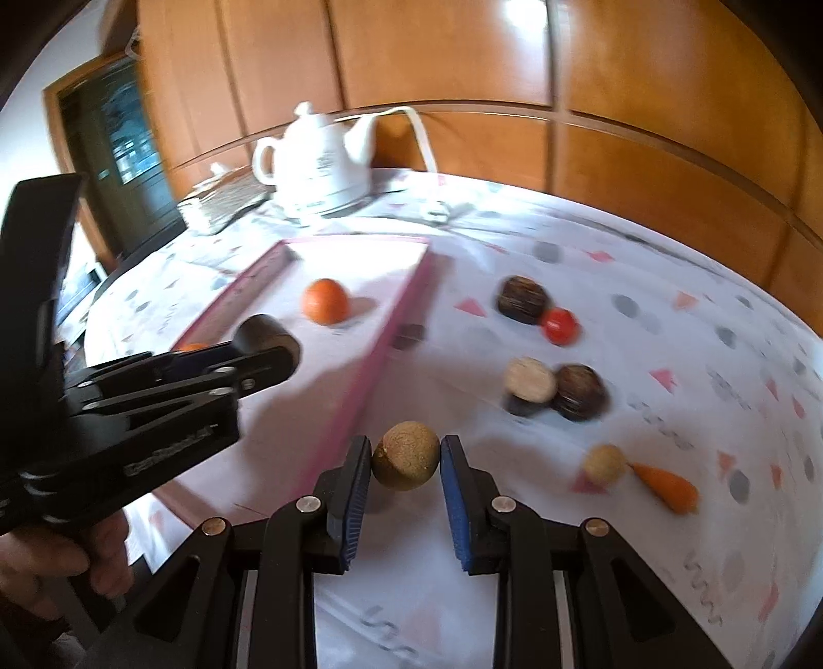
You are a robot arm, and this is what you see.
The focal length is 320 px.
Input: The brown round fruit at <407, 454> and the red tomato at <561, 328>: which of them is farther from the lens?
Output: red tomato
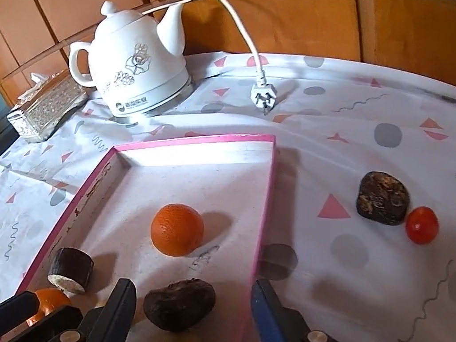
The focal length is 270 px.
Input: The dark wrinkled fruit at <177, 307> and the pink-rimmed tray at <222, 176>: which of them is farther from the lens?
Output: pink-rimmed tray
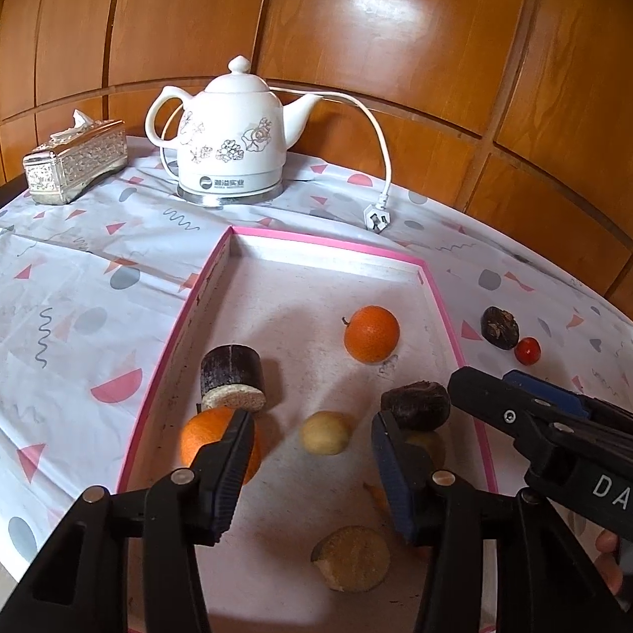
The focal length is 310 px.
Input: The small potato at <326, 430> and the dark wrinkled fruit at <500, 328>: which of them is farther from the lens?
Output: dark wrinkled fruit
